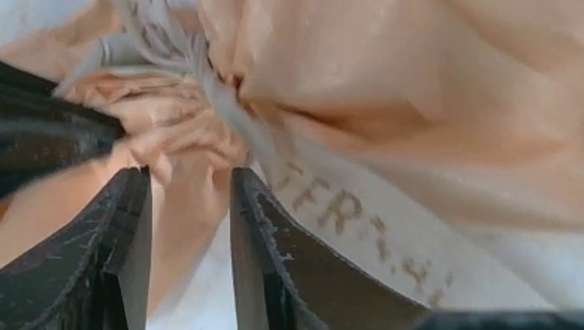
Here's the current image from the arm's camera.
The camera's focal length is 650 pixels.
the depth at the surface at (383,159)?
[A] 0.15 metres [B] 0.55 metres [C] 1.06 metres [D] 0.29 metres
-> [A]
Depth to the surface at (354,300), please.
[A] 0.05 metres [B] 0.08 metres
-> [B]
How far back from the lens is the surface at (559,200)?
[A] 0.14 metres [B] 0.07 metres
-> [A]
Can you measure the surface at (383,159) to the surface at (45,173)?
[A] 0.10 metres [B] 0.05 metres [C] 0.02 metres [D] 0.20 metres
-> [A]
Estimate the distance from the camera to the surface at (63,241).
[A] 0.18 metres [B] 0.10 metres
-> [B]
